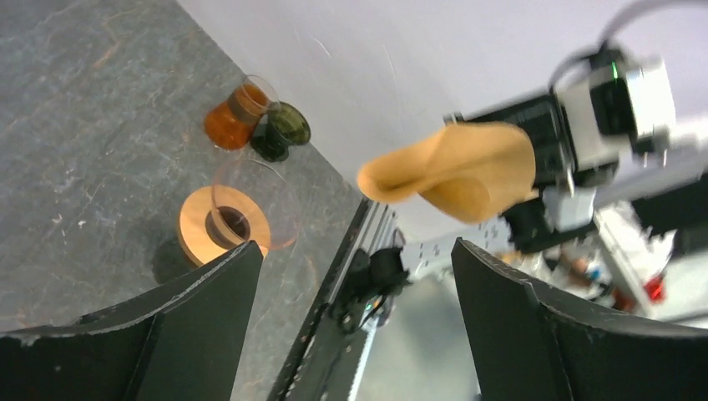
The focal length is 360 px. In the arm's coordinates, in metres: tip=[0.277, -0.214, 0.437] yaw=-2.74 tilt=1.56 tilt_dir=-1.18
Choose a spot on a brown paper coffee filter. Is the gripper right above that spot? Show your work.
Brown paper coffee filter: pixel (470, 190)
Where the gripper would land: (93, 398)
Gap right in the image ~ 0.072 m
Gap up in the image ~ 0.059 m
Image right, in the arm's axes = (cos(yaw), sin(yaw)) = (cos(-2.74), sin(-2.74)) = (-0.920, -0.391)
Image up, in the arm's axes = (-sin(yaw), cos(yaw)) = (0.391, -0.920)
Move = gap right * image right + gap up * image up = 0.072 * (-0.920, -0.391) + 0.059 * (0.391, -0.920) = (-0.043, -0.082) m
Target = tip + move = (0.277, -0.214) + (-0.043, -0.082) = (0.234, -0.296) m
Distance to move = sqrt((-0.043)**2 + (-0.082)**2) = 0.093 m
Lined up (within 0.02 m)? 0.093 >= 0.02, so no
